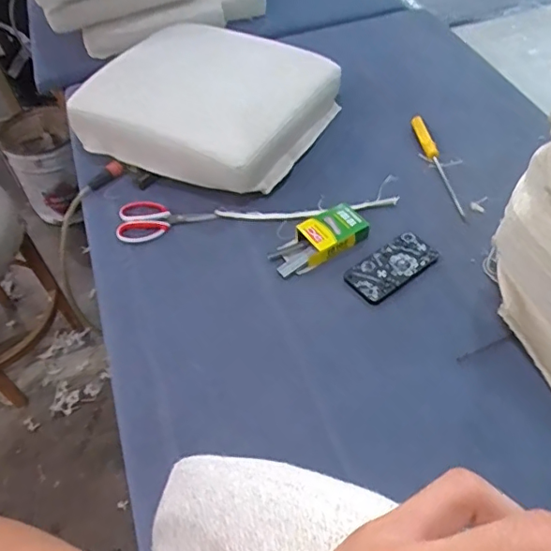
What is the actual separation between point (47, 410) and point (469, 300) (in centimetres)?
134.1

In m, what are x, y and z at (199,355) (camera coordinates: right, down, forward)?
(-0.116, 0.122, 0.817)

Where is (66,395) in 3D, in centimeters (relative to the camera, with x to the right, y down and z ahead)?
(-65.6, 37.7, 168.5)

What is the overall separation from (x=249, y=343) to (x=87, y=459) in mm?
958

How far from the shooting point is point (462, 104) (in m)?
1.224

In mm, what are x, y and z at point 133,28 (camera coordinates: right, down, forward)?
(-344, -598, 1302)

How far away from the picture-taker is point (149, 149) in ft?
3.416

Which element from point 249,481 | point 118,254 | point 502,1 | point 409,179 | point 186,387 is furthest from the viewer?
point 502,1

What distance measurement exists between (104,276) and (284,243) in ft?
1.065

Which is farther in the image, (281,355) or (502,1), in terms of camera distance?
(502,1)

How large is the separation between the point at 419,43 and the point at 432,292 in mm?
869

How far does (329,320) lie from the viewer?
0.876 meters

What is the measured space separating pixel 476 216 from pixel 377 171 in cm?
21.6

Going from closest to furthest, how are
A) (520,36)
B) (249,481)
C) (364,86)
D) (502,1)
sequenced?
1. (249,481)
2. (364,86)
3. (520,36)
4. (502,1)

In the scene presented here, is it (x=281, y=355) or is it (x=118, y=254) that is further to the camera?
(x=118, y=254)

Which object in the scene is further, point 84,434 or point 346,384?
point 84,434

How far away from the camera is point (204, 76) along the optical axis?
118.3 cm

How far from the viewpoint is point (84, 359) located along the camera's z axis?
5.816 feet

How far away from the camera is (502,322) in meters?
0.842

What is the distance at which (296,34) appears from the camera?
1.505 metres

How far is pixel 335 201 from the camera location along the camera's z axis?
3.428ft

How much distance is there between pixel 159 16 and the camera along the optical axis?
1264mm

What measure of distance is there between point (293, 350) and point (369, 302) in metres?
0.165
